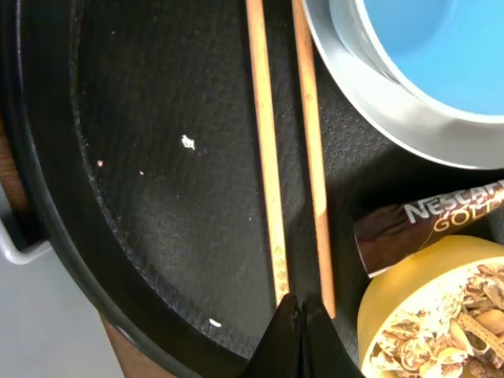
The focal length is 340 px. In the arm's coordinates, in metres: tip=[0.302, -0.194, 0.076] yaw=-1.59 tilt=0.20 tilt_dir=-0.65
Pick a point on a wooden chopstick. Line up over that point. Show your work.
Wooden chopstick: pixel (301, 33)
Spot straight below the gripper: (283, 209)
Offset right in the image ≈ 0.008 m
Offset up in the image ≈ 0.082 m
Image right, in the arm's axes = (cos(yaw), sin(yaw)) = (cos(-1.59), sin(-1.59)) = (-0.019, -1.000)
Image up, in the arm's axes = (-sin(yaw), cos(yaw)) = (1.000, -0.019)
Move = offset right × image right + offset up × image up = 0.008 × (-0.019, -1.000) + 0.082 × (1.000, -0.019) = (0.082, -0.010) m
New position = tip + move = (0.302, -0.194) + (0.082, -0.010) = (0.384, -0.204) m
Length of the move = √(0.082² + (-0.010)²) = 0.083 m
Lined up before moving (within 0.02 m)? 0.083 ≥ 0.02, so no
